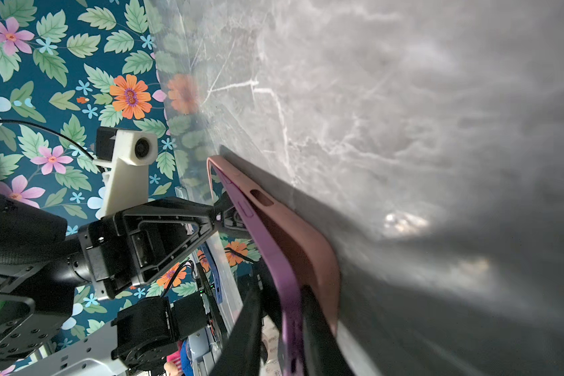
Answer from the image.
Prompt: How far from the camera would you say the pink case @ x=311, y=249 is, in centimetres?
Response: 8.4 cm.

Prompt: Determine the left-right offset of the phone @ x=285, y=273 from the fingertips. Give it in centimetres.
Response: 0.4 cm to the right.

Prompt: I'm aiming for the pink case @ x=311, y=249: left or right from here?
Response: Right.

